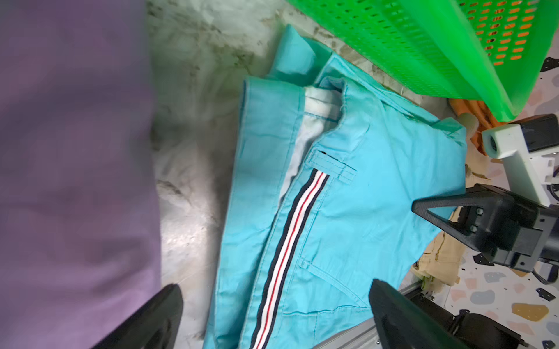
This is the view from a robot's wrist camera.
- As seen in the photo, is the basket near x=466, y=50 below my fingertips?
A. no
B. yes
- A
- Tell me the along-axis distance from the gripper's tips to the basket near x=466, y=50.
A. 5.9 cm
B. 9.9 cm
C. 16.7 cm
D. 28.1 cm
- A
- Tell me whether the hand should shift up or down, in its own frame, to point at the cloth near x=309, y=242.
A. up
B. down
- B
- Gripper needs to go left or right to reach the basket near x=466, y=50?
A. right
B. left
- A
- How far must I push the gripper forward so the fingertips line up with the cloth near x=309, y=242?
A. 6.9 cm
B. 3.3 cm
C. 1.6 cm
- A
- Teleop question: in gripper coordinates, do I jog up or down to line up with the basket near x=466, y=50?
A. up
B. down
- A
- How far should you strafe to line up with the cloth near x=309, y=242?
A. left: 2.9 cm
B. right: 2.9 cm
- B
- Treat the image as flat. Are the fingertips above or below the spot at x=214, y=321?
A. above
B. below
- A
